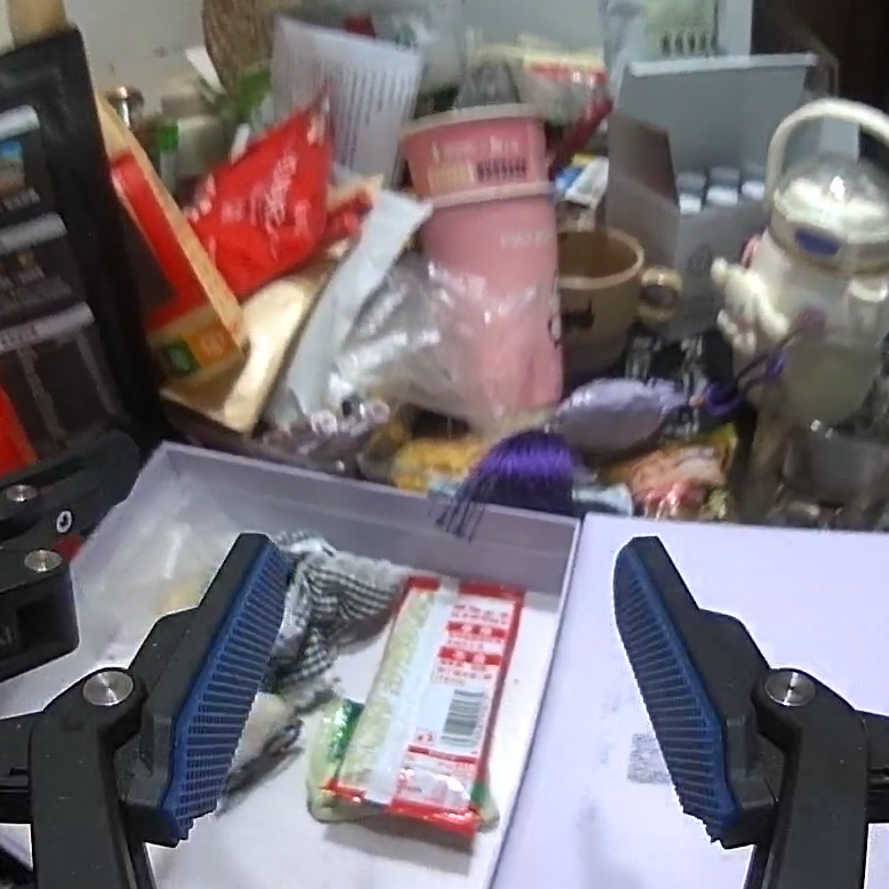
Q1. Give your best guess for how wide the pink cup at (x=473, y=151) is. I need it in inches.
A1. Around 1.8 in, I'd say.

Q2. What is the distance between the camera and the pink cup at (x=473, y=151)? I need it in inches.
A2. The depth is 14.2 in.

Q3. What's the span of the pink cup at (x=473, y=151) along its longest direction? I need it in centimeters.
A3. 7.6 cm end to end.

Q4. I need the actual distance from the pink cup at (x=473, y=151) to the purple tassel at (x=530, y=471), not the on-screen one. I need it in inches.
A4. They're about 6.7 in apart.

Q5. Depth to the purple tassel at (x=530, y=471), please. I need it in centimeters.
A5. Roughly 31.0 cm from the viewpoint.

